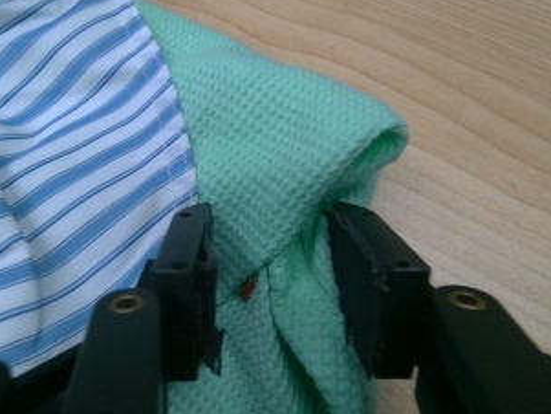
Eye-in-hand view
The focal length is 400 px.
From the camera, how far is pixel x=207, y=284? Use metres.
Around 0.071 m.
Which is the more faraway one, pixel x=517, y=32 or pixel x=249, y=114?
Pixel x=517, y=32 is farther.
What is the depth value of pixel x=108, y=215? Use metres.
0.089 m.
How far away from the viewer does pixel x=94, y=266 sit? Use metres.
0.085 m, roughly.
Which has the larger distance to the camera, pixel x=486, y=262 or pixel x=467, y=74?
Pixel x=467, y=74.
